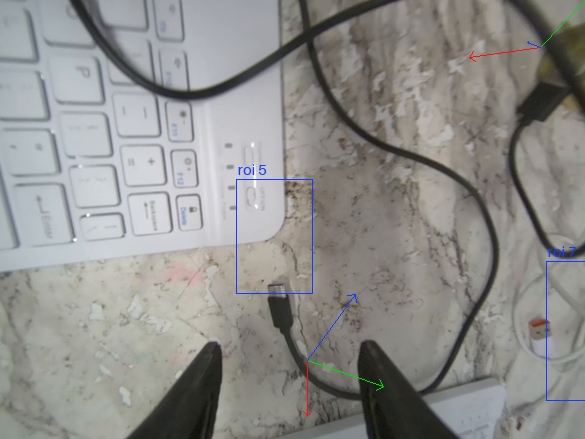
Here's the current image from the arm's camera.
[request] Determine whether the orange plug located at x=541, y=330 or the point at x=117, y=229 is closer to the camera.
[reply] The point at x=117, y=229
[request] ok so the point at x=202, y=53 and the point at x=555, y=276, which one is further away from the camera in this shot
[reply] The point at x=555, y=276
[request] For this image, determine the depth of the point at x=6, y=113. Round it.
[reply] ~8 centimetres
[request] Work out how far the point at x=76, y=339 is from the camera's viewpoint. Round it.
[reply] ~10 centimetres
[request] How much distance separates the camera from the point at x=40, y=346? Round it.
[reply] ~9 centimetres
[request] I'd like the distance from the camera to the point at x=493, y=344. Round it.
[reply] ~19 centimetres
